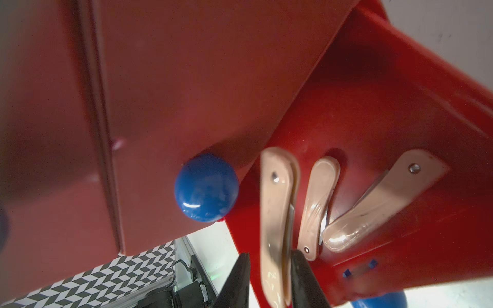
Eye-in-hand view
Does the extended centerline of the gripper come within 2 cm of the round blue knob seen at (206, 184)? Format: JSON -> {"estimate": false}
